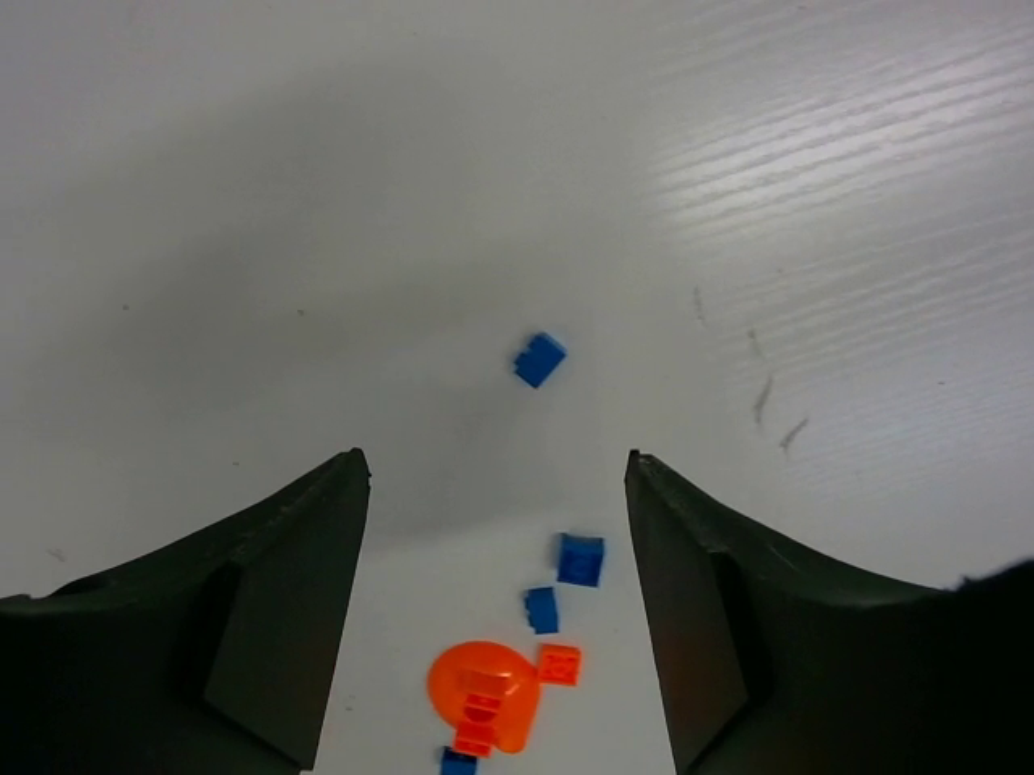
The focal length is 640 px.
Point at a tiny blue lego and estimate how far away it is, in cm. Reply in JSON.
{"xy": [543, 354], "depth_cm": 20.8}
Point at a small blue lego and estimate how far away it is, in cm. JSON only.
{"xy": [540, 601], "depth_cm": 24.0}
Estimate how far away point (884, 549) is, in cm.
22.8
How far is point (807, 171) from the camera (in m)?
0.189
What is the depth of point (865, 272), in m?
0.198
